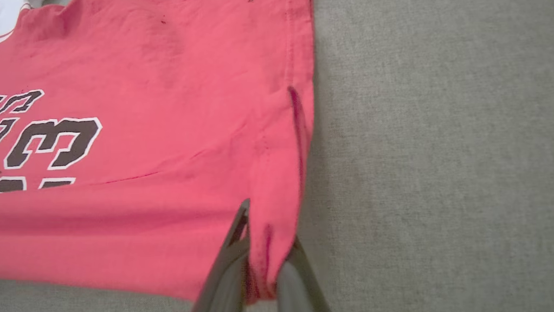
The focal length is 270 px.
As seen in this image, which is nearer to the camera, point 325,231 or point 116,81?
point 325,231

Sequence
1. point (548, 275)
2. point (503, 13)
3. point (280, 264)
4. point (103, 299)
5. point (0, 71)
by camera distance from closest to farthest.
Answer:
point (280, 264), point (548, 275), point (103, 299), point (503, 13), point (0, 71)

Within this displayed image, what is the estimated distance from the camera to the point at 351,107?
16.8 cm

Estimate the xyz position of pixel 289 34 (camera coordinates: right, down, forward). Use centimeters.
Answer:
(0.8, -7.9, 18.5)

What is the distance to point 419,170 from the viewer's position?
152mm

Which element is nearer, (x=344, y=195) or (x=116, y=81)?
(x=344, y=195)

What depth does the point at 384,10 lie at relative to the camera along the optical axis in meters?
0.19

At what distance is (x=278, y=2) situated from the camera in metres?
0.20

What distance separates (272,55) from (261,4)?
0.164 feet

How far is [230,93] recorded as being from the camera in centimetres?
17.1

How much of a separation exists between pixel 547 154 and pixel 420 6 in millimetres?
117

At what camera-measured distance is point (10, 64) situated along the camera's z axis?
0.23m

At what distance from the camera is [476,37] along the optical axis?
0.574 feet

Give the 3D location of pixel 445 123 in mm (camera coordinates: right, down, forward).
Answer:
(94, -18, 158)

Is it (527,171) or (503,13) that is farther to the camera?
(503,13)

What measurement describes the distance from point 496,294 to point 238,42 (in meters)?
0.21

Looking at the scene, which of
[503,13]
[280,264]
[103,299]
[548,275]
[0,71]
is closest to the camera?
[280,264]

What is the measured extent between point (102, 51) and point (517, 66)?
0.931 feet

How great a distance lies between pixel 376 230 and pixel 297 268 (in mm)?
88

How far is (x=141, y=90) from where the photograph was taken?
18.7 centimetres

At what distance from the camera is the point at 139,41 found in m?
0.20

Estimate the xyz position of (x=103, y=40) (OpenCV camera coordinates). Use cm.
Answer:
(-14.1, -9.4, 21.6)

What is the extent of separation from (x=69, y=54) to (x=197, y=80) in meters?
0.13
